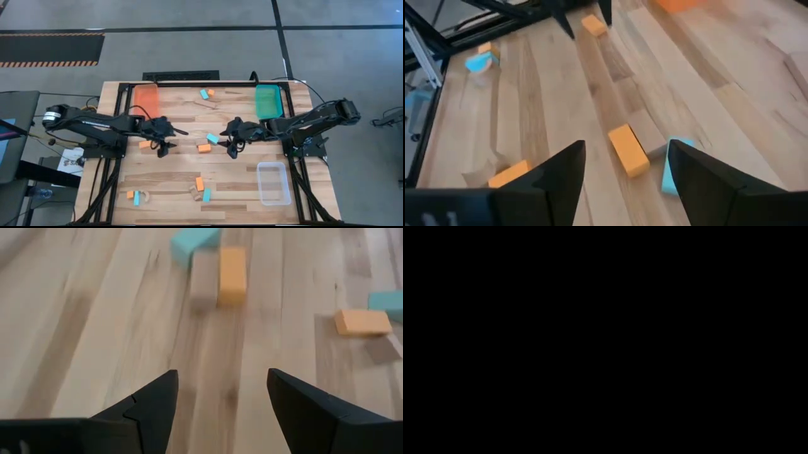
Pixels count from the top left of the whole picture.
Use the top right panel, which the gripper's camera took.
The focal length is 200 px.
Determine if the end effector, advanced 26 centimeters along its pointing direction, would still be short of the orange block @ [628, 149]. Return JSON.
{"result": false}
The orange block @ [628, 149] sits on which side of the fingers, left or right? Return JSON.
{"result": "right"}
